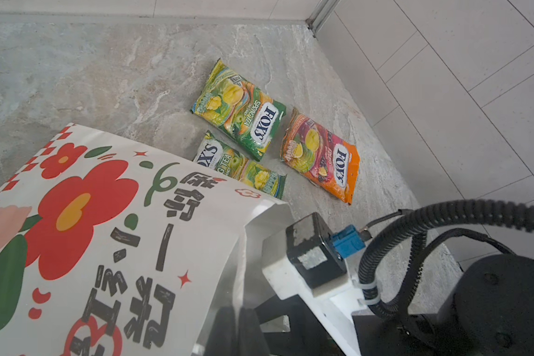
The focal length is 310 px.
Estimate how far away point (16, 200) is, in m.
0.240
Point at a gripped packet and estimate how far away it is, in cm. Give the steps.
Position in the image: (234, 106)
Edge pixels: (205, 85), (273, 134)
Apparent size = sqrt((273 - 205)^2 + (134 - 85)^2) = 84 px
True size: about 15.3 cm
Distance from the camera = focal length * true size / apparent size = 310 * 15.3 / 84 = 56.5 cm
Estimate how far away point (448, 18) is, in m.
0.608
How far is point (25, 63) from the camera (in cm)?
46.7
